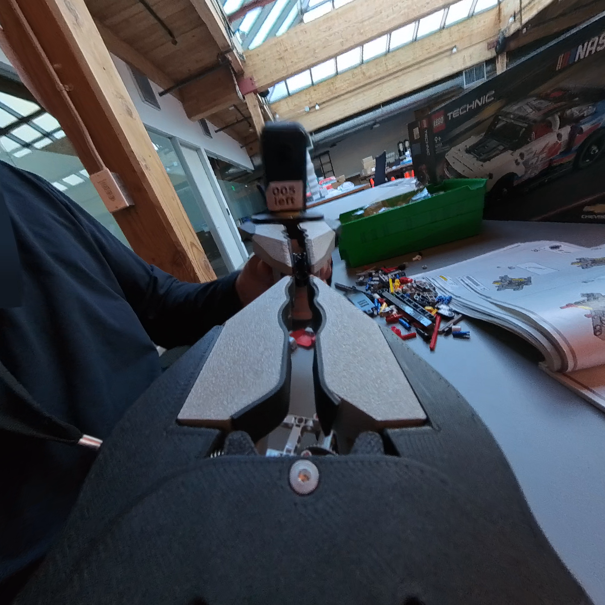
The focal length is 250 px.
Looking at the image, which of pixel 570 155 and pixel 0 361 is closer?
pixel 0 361

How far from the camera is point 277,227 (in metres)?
0.21

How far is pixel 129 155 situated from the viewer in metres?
0.81

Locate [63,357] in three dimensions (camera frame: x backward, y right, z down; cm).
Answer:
(-24.0, -22.6, 5.2)

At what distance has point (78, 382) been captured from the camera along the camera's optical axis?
0.24 m

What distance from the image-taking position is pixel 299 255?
154 mm

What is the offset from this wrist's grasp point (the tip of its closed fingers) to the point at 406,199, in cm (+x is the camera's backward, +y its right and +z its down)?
(-51.5, 27.3, -25.6)

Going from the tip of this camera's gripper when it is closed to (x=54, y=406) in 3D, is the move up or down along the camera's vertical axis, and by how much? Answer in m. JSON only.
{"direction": "down", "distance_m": 0.103}

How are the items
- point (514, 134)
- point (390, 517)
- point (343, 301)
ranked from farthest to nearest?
point (514, 134)
point (343, 301)
point (390, 517)

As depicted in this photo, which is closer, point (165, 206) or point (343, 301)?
point (343, 301)

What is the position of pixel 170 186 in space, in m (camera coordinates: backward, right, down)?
(-0.985, -0.510, -0.449)

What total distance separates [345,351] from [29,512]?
26.1 centimetres

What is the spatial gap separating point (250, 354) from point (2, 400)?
0.23 m

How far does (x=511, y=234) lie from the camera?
465 millimetres

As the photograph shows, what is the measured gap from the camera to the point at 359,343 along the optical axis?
8.8 cm

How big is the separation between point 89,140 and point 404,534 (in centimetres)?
111.6

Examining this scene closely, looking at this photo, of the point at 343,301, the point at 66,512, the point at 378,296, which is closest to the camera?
the point at 343,301

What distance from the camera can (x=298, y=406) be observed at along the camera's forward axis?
254 mm

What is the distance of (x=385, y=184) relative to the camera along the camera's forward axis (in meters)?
1.67

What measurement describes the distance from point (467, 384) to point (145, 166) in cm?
106.0

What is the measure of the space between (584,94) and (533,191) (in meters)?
0.14

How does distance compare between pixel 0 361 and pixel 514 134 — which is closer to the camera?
pixel 0 361

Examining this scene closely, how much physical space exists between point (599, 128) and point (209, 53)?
5311 mm

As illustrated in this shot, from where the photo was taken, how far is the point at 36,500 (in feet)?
0.60

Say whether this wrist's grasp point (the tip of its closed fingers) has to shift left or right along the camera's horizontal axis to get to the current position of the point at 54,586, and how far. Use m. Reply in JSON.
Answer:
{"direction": "left", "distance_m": 0.039}

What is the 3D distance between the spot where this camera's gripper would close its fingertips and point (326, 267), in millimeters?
104

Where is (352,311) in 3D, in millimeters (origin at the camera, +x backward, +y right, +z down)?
(-104, 21, 4)
